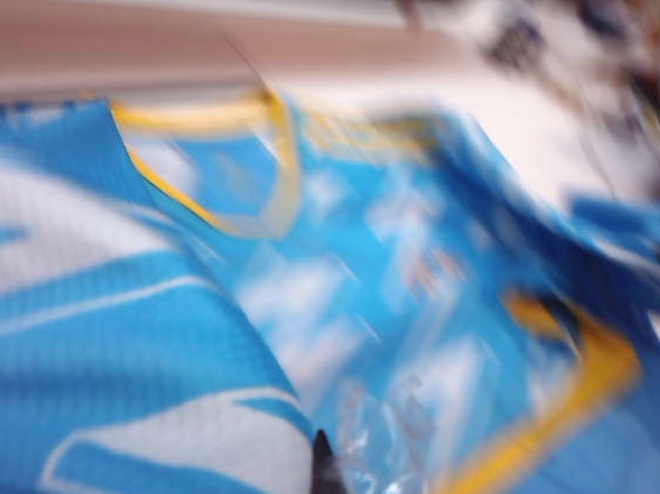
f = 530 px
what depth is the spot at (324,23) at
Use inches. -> It's roughly 22.6 inches from the lens.
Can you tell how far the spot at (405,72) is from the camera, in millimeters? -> Maybe 580 millimeters.
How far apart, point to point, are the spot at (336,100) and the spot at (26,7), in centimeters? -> It comes to 24.7 centimeters.
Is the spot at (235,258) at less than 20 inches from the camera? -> yes
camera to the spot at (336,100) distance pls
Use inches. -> Around 18.9 inches.
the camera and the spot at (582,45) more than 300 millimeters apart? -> yes
